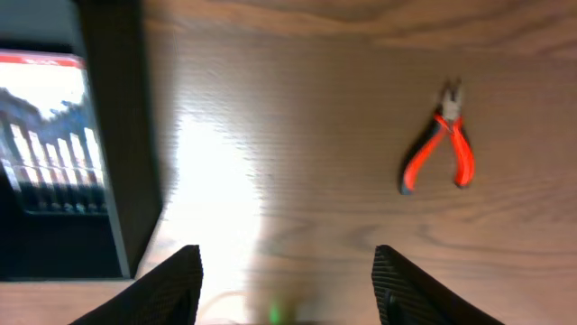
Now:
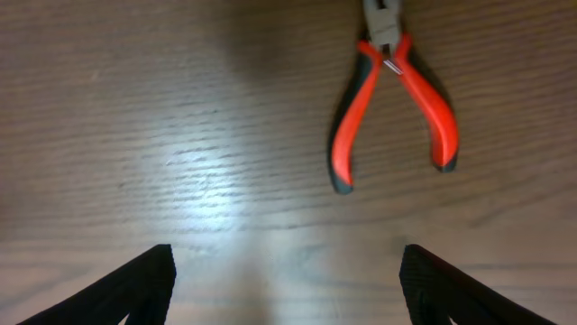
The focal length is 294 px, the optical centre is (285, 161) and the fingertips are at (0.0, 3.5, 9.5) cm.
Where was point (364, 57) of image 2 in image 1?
[436, 123]
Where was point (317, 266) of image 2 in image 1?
[372, 238]
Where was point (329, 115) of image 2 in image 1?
[406, 149]
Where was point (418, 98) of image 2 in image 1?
[458, 148]
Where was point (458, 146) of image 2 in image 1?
[473, 176]
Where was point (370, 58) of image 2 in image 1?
[440, 124]
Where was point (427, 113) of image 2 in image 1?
[460, 157]
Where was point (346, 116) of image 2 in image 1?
[420, 153]
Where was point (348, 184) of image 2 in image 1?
[410, 190]
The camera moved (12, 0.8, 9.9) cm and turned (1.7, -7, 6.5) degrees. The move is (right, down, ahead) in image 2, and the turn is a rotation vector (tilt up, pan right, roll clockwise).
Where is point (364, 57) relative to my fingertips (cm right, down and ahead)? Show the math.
Match in image 1: (436, 123)
Lens distortion: small
With the camera's turn undone = (436, 123) rotated by (-1.7, 7, -6.5) degrees = (478, 109)
Shift in x = 478 - 364 = 114 px
Pixels from centre = 478 - 285 = 193 px
Depth = (focal length * move right - pixels from centre * move ahead) / shift = (294 * 12 - 193 * 9.9) / 114 = (3528 - 1910.7) / 114 = 1617.3 / 114 = 14.2 cm
Right of the camera = (x - centre x) * depth / focal length = (364 - 285) * 14.2 / 294 = 3.8 cm
Down from the camera = (y - centre y) * depth / focal length = (57 - 161) * 14.2 / 294 = -5.0 cm
Offset = (right, down, depth) - fingertips = (3.8, -5.0, 14.2) - (0.0, 3.5, 9.5) = (3.8, -8.5, 4.7) cm
Is that point where the fingertips would close? no
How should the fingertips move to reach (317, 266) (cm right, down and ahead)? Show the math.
Match in image 1: (372, 238)
Lens distortion: small
With the camera's turn undone = (372, 238) rotated by (-1.7, 7, -6.5) degrees = (423, 238)
Shift in x = 423 - 317 = 106 px
Pixels from centre = 423 - 285 = 138 px
Depth = (focal length * move right - pixels from centre * move ahead) / shift = (294 * 12 - 138 * 9.9) / 106 = (3528 - 1366.2) / 106 = 2161.8 / 106 = 20.4 cm
Right of the camera = (x - centre x) * depth / focal length = (317 - 285) * 20.4 / 294 = 2.2 cm
Down from the camera = (y - centre y) * depth / focal length = (266 - 161) * 20.4 / 294 = 7.3 cm
Offset = (right, down, depth) - fingertips = (2.2, 7.3, 20.4) - (0.0, 3.5, 9.5) = (2.2, 3.8, 10.9) cm
Is that point where the fingertips would close? no
